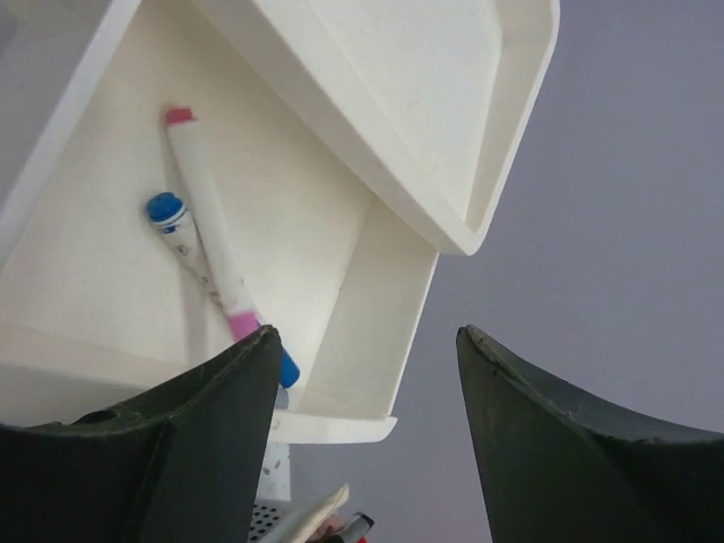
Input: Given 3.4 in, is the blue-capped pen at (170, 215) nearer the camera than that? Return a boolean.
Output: false
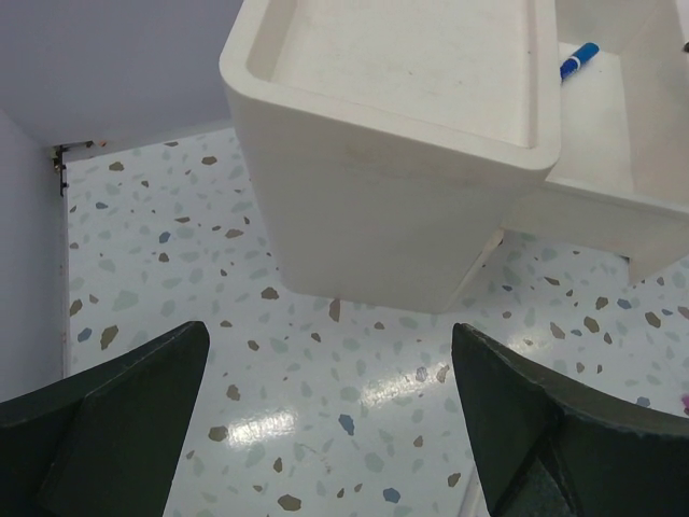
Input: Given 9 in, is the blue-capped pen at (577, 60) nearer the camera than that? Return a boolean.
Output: false
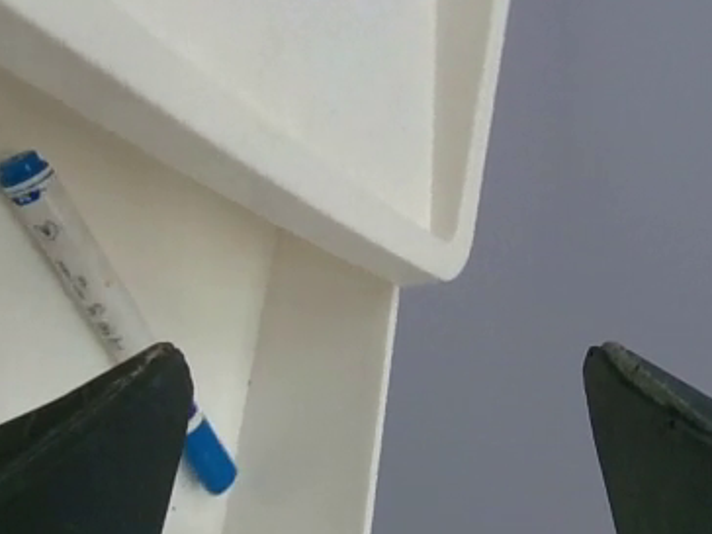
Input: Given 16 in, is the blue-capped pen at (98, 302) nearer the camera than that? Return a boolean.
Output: true
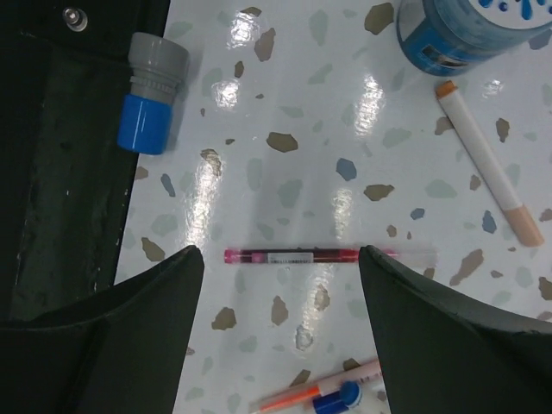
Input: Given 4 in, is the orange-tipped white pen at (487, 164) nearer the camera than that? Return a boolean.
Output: false
